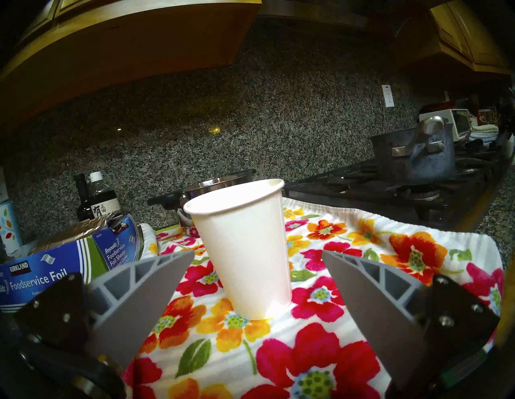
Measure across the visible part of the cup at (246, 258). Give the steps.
Real span: about 12.5 cm
Edge pixels: (231, 186), (260, 319)
Span in pixels = sqrt((260 - 231)^2 + (319 - 186)^2) = 136 px
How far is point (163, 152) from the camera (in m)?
0.566
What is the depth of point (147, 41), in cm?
37.6
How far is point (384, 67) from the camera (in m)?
0.836
